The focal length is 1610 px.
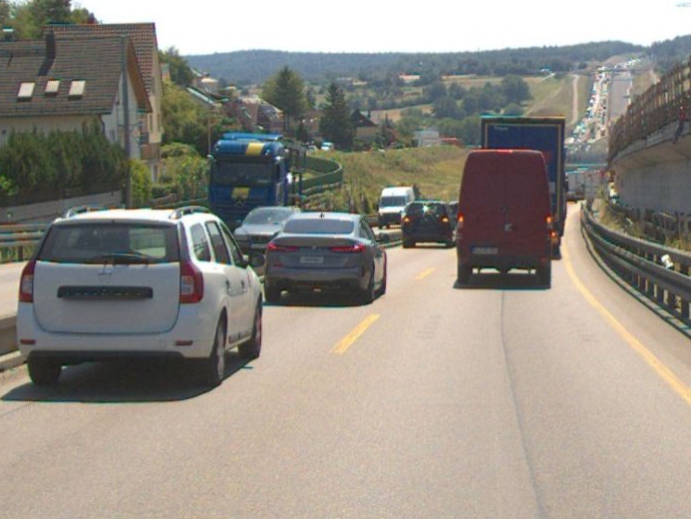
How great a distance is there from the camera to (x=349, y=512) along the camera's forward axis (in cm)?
848

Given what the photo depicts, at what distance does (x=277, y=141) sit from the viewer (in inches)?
2391

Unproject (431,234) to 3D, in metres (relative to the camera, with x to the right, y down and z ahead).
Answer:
(3.02, -0.84, 56.75)

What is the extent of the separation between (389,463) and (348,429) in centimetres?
176

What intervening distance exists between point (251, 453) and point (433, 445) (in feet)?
4.09

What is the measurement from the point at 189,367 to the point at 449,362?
356cm

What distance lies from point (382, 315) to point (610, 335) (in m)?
4.28

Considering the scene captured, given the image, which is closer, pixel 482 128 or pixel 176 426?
pixel 176 426

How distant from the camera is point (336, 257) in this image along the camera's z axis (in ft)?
84.0

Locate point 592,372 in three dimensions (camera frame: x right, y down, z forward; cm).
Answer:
(244, 107, 1576)

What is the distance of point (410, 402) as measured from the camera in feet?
44.1

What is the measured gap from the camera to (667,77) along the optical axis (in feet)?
182

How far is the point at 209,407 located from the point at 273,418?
0.91 meters

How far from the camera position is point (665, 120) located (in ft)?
188

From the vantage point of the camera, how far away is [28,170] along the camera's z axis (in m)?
73.1

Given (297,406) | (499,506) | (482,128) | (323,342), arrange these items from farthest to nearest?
(482,128)
(323,342)
(297,406)
(499,506)

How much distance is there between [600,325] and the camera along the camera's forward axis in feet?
72.9

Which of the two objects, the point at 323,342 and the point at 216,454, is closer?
the point at 216,454

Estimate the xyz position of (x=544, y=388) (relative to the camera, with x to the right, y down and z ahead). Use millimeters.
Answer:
(1791, 1108, 14377)

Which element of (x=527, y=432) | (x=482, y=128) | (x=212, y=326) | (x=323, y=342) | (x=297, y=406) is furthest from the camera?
(x=482, y=128)

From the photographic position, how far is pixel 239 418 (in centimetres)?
1247

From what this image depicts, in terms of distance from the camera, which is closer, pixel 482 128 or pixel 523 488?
pixel 523 488

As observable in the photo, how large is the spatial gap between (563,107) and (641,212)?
76.0 ft
